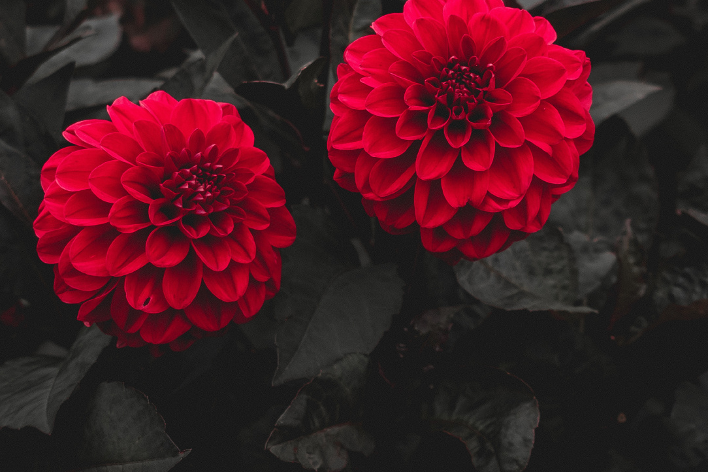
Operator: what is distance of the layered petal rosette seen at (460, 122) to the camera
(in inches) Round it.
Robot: 11in.
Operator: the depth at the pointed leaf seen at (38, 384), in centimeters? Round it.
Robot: 31cm.
